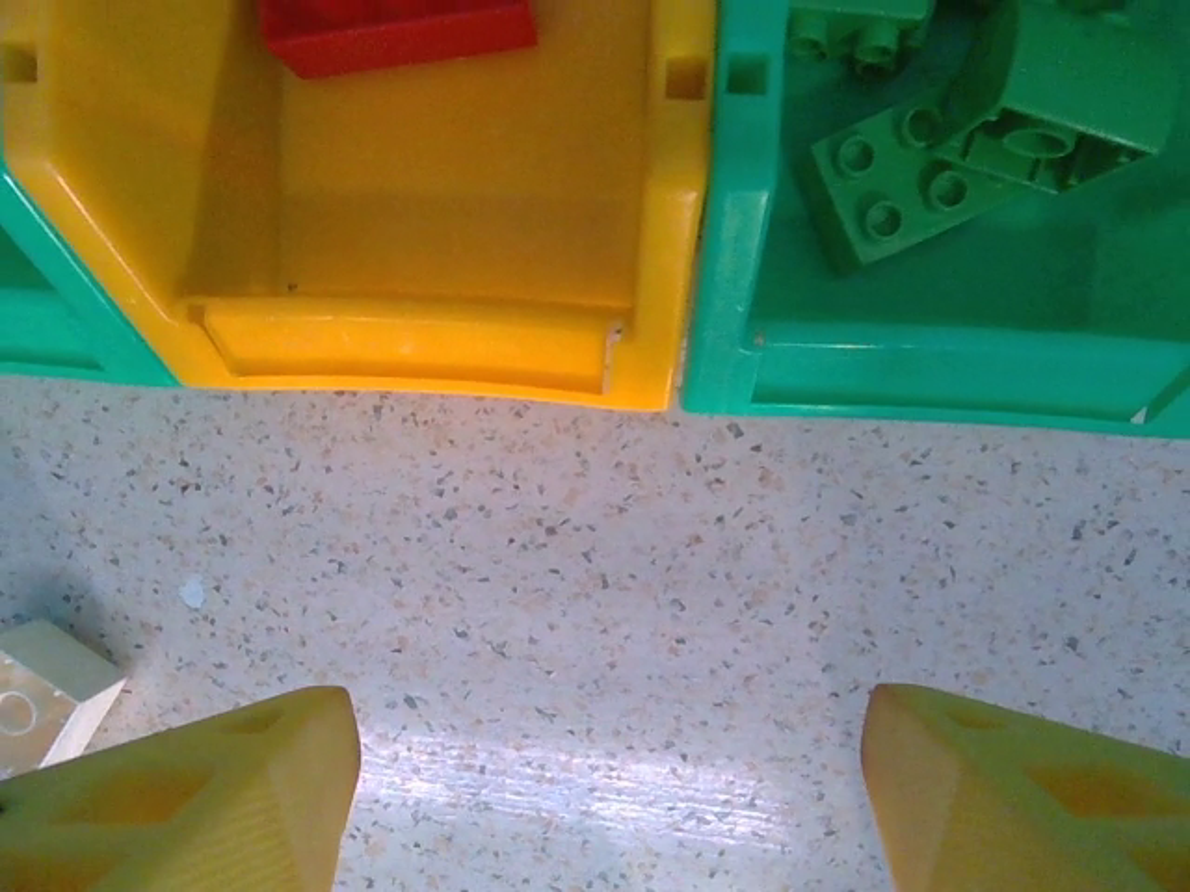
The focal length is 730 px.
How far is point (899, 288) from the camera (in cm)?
19.1
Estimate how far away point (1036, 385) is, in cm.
15.6
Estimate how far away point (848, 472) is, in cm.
20.1
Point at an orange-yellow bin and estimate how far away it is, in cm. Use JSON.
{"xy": [473, 223], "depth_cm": 19.5}
